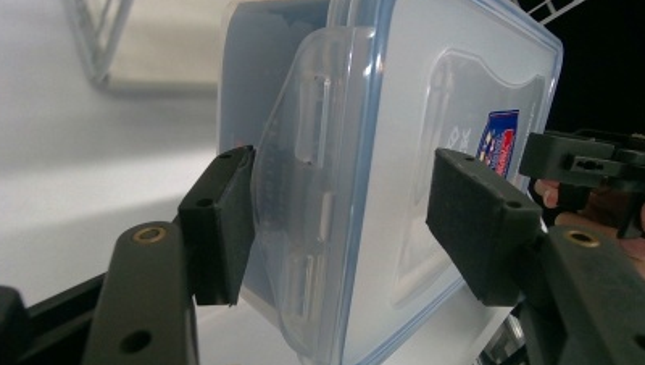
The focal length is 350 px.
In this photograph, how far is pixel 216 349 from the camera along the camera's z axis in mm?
191

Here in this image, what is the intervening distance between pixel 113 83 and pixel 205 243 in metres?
0.165

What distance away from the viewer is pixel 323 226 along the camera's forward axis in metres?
0.095

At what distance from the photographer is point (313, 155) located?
0.302ft

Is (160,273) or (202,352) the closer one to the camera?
(160,273)

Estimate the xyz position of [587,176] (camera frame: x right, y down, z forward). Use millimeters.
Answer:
(138, -3, 181)

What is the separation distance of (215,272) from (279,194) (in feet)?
0.104

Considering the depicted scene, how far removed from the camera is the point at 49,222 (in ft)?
0.534

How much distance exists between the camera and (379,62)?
0.087 meters

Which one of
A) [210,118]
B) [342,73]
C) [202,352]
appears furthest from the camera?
[210,118]

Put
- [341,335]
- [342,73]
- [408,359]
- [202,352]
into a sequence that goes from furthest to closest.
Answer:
[408,359]
[202,352]
[341,335]
[342,73]

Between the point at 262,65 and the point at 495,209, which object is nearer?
the point at 495,209

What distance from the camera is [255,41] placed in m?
0.117

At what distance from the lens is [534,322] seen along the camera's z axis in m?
0.070

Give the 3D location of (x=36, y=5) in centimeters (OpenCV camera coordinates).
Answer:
(-16.1, -9.9, 19.3)

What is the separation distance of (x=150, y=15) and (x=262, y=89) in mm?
157

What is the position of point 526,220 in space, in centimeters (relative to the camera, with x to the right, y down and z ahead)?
(4.5, 0.8, 7.6)

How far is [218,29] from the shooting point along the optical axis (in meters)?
0.257

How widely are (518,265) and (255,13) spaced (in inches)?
4.18

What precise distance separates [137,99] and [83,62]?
34mm

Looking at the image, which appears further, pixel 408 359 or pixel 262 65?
pixel 408 359

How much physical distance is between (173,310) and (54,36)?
0.215m

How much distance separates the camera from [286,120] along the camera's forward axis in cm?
9.7
